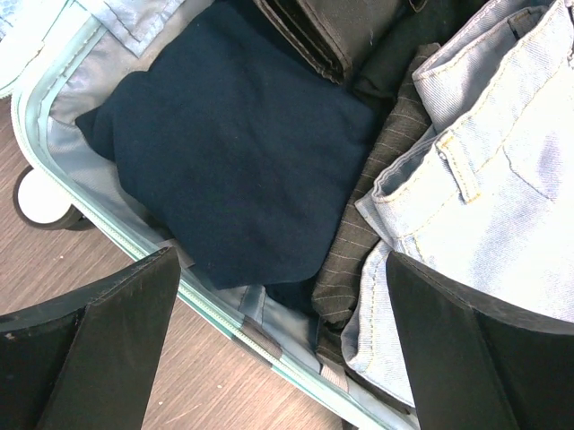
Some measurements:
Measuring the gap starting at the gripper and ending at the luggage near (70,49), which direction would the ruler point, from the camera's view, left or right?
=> left
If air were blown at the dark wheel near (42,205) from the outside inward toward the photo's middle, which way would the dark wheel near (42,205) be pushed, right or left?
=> right
